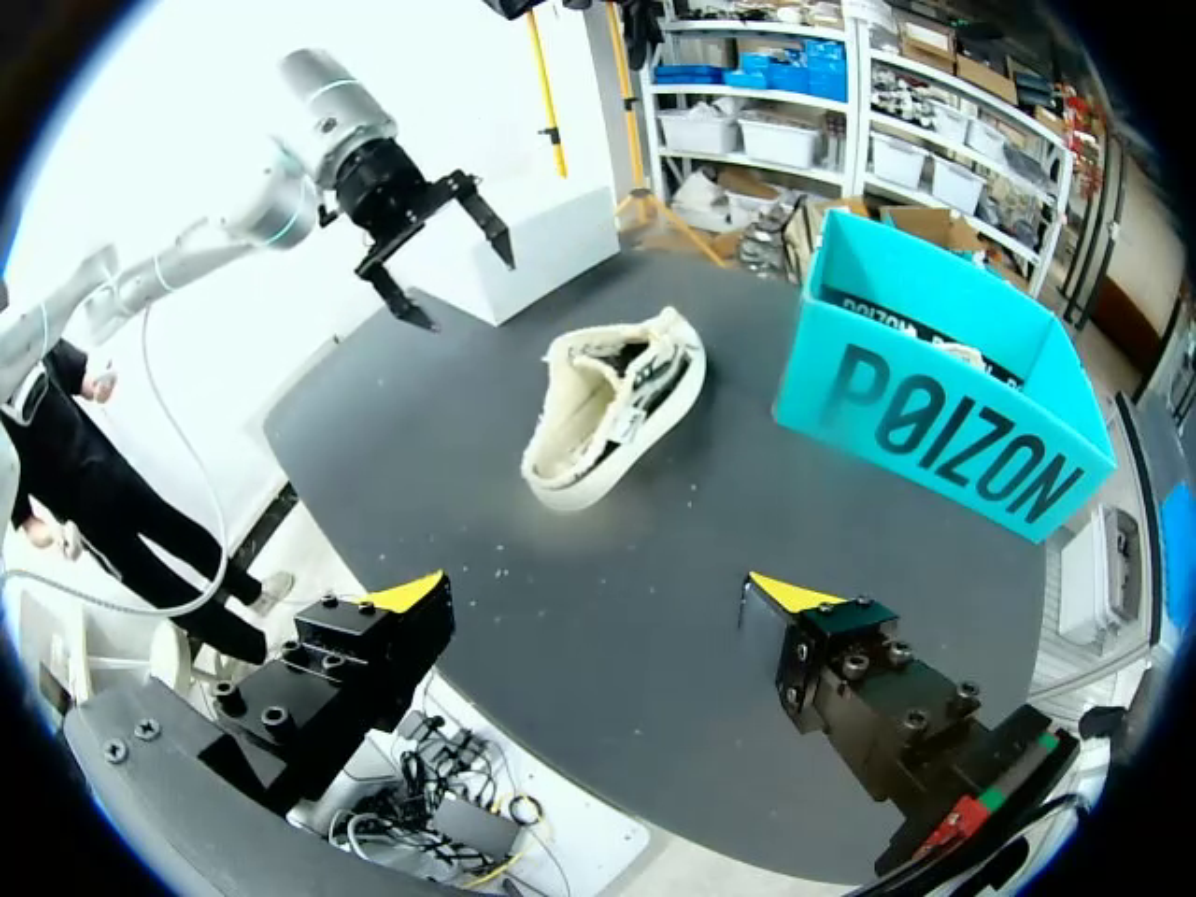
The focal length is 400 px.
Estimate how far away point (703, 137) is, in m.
1.64
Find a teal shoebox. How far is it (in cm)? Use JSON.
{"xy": [856, 402], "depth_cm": 30.6}
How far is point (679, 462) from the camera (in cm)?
38.0
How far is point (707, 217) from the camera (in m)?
2.18
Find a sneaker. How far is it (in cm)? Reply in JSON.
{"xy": [625, 382], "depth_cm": 32.9}
